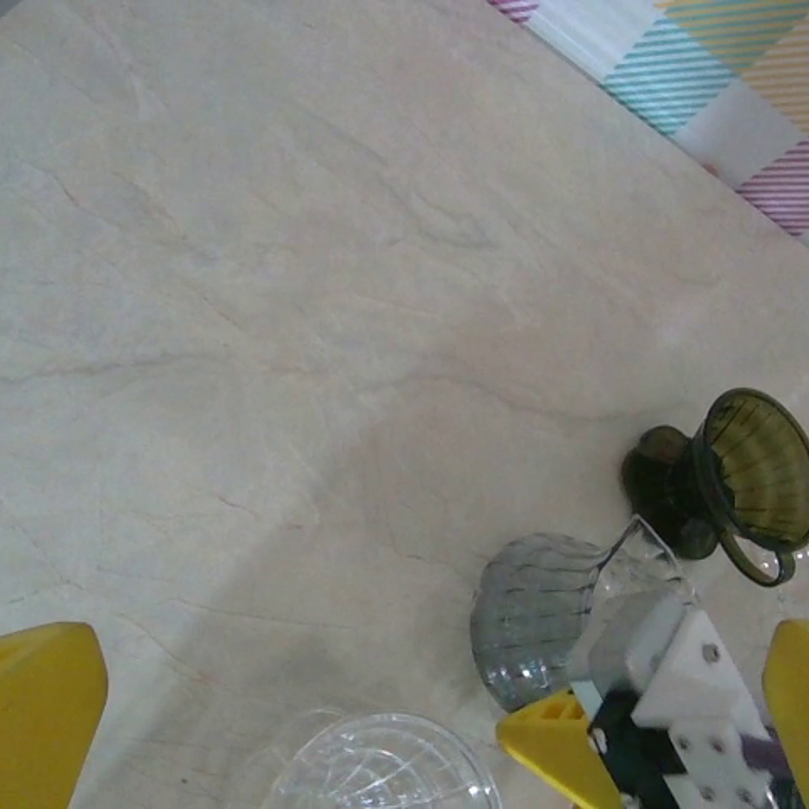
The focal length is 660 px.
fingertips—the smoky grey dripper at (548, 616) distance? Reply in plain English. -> I estimate 25.2 centimetres.
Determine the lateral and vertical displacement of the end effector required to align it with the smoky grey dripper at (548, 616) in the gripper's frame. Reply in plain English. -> It's 5.9 centimetres right and 16.5 centimetres down in the gripper's frame.
